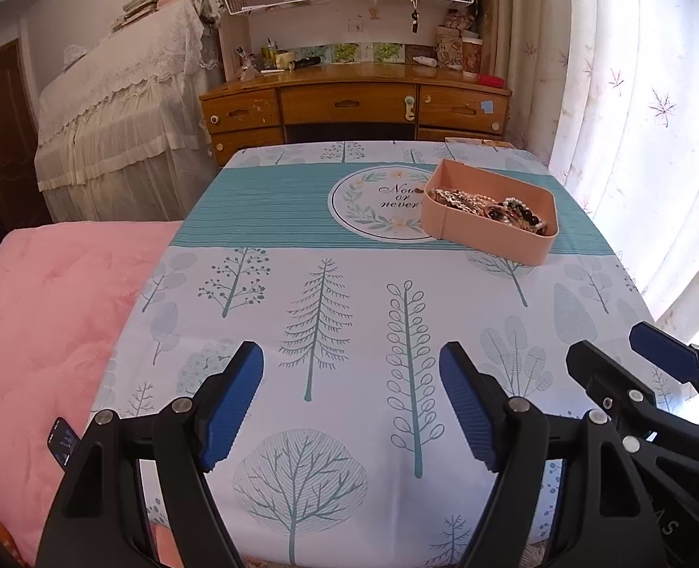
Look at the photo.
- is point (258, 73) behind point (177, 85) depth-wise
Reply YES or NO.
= YES
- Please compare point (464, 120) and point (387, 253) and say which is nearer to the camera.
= point (387, 253)
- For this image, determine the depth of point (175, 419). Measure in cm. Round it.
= 7
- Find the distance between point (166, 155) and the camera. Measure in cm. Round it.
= 98
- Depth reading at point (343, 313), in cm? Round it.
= 29
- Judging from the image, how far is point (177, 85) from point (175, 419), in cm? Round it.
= 136
